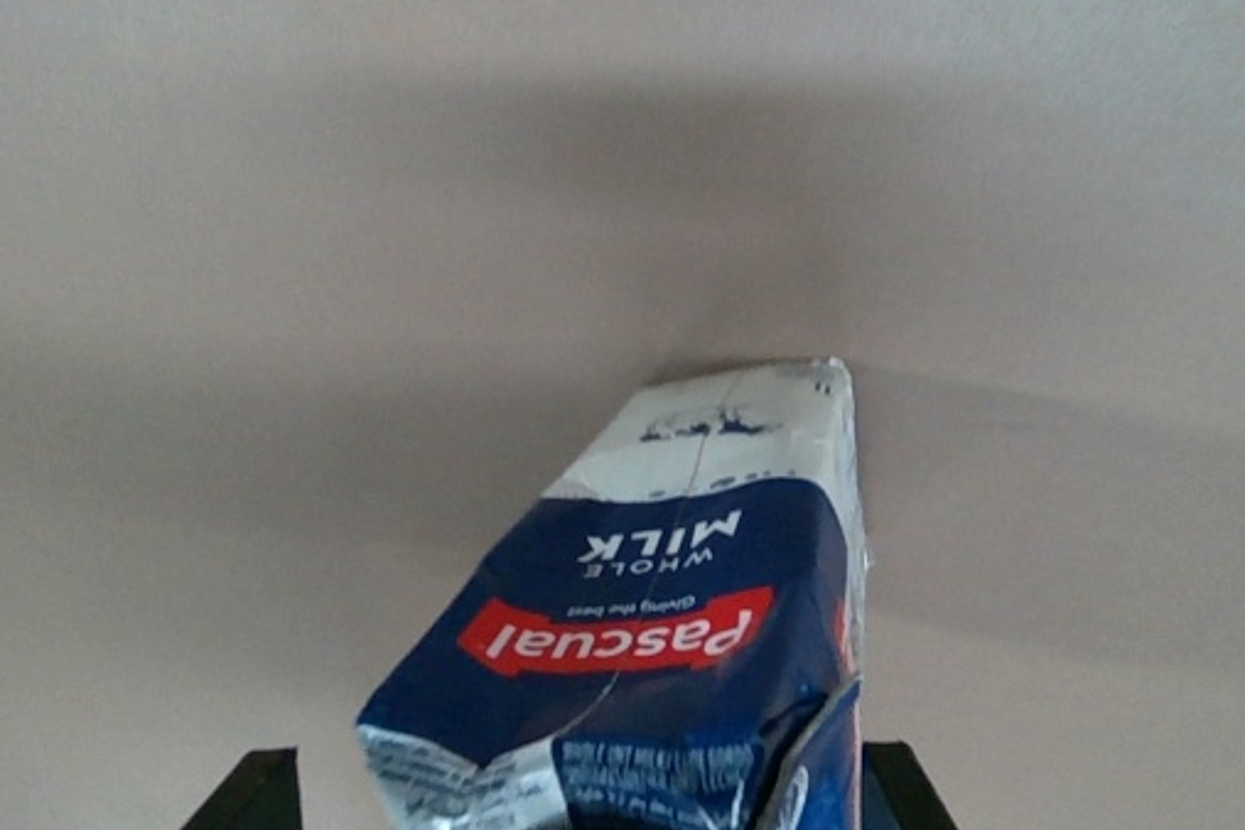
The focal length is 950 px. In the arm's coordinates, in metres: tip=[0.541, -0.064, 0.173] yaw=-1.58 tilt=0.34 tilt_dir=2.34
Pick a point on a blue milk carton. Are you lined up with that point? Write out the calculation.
Blue milk carton: at (615, 740)
Where the gripper would land: (581, 759)
Offset right in the picture ≈ 0.013 m
Offset up in the picture ≈ 0.024 m
Picture right, in the arm's axes = (cos(yaw), sin(yaw)) = (cos(-1.58), sin(-1.58)) = (-0.009, -1.000)
Picture up, in the arm's axes = (-sin(yaw), cos(yaw)) = (1.000, -0.009)
Move = offset right × picture right + offset up × picture up = 0.013 × (-0.009, -1.000) + 0.024 × (1.000, -0.009) = (0.024, -0.013) m
Target = tip + move = (0.541, -0.064) + (0.024, -0.013) = (0.565, -0.077) m
Distance to move = √(0.024² + (-0.013)²) = 0.027 m
Lined up (within 0.02 m)? 0.027 ≥ 0.02, so no
